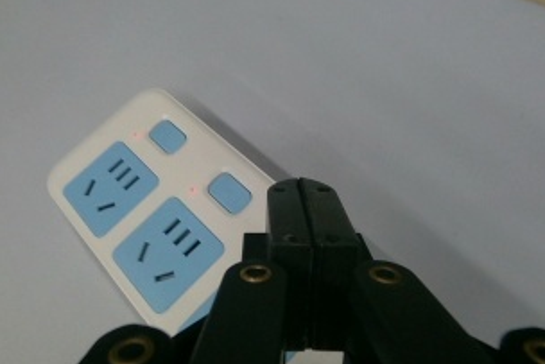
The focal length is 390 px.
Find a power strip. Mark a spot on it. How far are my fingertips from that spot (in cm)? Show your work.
Where the fingertips would meet: at (288, 211), depth ~ 11.2 cm
Power strip: at (156, 187), depth ~ 15.9 cm
Forward = object depth - fingertip depth = 15.9 - 11.2 = 4.7 cm
Right of the fingertips ~ -5.0 cm
Down from the fingertips ~ -0.6 cm
Straight-line distance = sqrt(forward**2 + right**2 + down**2) = sqrt(4.7**2 + (-5.0)**2 + (-0.6)**2) = 6.9 cm
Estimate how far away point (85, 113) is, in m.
0.226
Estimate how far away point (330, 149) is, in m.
0.182
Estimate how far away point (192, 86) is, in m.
0.216
